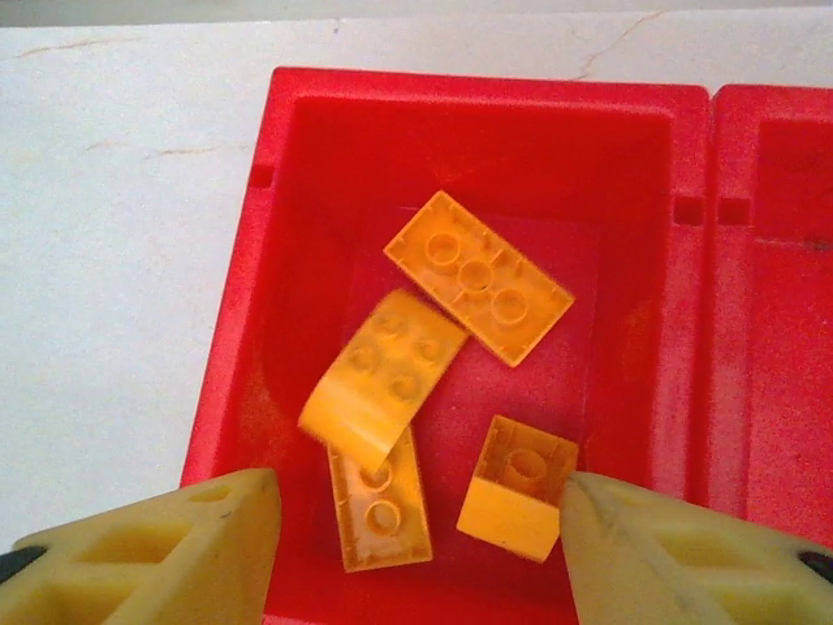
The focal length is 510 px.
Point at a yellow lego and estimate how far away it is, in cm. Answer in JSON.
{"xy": [449, 253], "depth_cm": 18.3}
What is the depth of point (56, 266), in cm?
23.7
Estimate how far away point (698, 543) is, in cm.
7.2
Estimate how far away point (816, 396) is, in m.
0.178
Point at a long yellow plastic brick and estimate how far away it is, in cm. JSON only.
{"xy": [380, 508], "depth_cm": 17.3}
